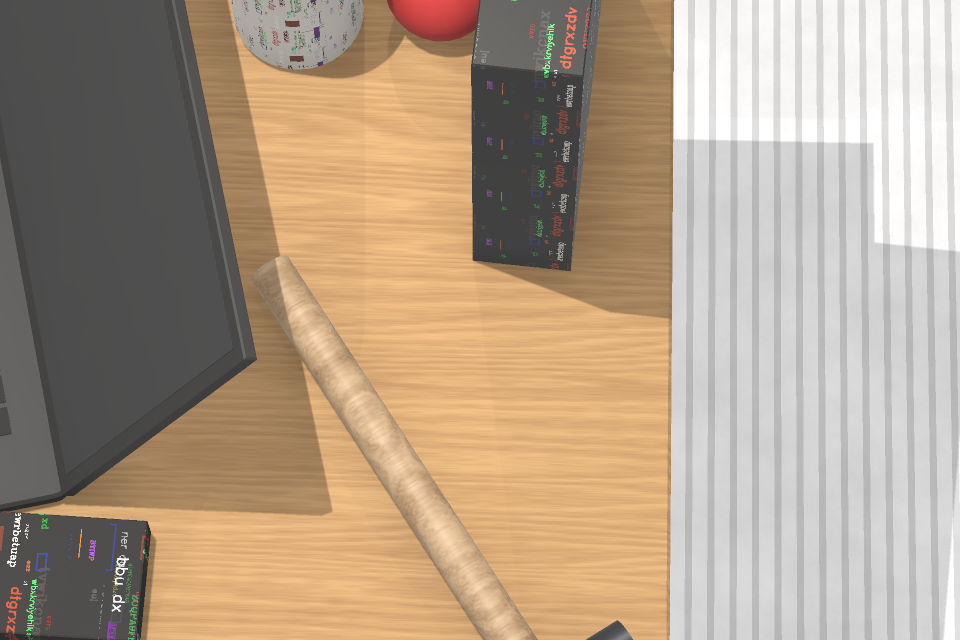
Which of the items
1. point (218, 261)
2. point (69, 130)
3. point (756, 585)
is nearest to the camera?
point (218, 261)

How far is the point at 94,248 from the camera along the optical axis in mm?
2103

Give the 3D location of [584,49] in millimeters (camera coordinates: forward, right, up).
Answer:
(1907, 52, 135)

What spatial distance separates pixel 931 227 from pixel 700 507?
28.2cm

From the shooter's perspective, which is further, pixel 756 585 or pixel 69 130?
pixel 756 585

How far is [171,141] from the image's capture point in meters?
2.034

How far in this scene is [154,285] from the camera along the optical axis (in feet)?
6.720

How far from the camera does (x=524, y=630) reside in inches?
82.61

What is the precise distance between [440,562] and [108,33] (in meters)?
0.344

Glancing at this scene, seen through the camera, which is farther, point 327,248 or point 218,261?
point 327,248

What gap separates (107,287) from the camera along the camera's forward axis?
2091 millimetres

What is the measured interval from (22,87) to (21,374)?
16.4 centimetres

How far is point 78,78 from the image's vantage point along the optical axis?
6.952 ft

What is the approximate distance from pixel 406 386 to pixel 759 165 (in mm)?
780

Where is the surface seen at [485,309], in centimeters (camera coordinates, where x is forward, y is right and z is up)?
(218.0, 0.3, 0.6)

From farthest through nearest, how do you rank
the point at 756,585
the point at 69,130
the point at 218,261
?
the point at 756,585 → the point at 69,130 → the point at 218,261

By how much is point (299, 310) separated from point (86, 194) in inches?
5.48

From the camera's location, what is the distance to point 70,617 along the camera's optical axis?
6.883 feet

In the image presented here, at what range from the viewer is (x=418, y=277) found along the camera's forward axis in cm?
218.7

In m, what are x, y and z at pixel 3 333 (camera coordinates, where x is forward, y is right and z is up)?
(2.164, -0.270, -0.008)

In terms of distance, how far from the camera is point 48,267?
2147 millimetres

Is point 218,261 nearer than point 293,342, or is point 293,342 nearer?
point 218,261

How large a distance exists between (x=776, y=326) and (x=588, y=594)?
0.752 m
